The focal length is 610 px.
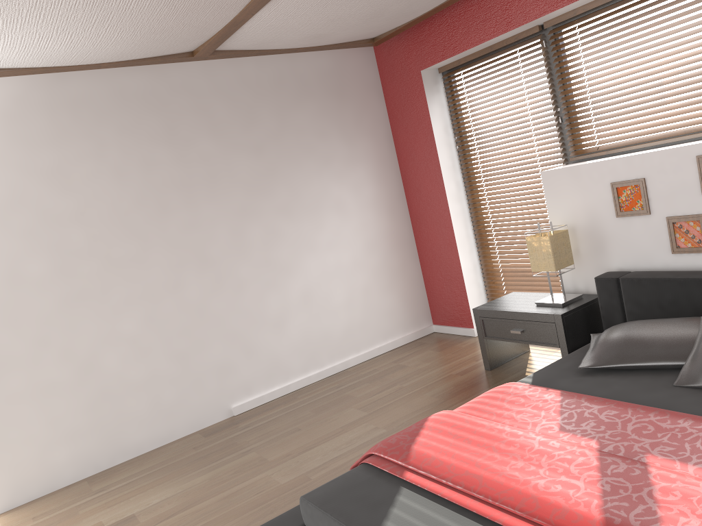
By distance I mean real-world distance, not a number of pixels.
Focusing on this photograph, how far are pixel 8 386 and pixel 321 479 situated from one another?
6.38 feet

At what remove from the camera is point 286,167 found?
452 cm

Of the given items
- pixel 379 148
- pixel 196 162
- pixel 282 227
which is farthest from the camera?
pixel 379 148

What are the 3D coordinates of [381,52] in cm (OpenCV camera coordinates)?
(25, -170, 490)

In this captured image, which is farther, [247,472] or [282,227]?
[282,227]

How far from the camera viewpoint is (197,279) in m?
4.14

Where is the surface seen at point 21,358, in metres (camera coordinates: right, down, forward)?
(-1.93, 0.56, 3.57)

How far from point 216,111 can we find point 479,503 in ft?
10.6

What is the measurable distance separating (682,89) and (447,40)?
163cm

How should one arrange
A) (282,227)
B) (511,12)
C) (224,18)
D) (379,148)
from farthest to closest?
(379,148) → (282,227) → (511,12) → (224,18)

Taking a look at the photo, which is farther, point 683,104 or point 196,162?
point 196,162

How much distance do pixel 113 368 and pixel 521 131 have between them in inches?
123

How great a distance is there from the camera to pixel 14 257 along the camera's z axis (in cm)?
355

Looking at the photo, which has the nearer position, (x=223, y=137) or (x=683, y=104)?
(x=683, y=104)

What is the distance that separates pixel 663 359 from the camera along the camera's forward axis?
258cm

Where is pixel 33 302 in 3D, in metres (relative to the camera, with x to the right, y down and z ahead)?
(-1.88, 0.23, 3.60)

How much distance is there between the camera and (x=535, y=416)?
94.3 inches

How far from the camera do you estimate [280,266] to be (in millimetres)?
4478

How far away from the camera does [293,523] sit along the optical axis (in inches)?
90.6

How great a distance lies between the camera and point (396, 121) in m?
4.96

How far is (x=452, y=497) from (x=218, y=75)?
131 inches

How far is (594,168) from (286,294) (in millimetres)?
2269

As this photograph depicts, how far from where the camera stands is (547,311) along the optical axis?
11.5 ft
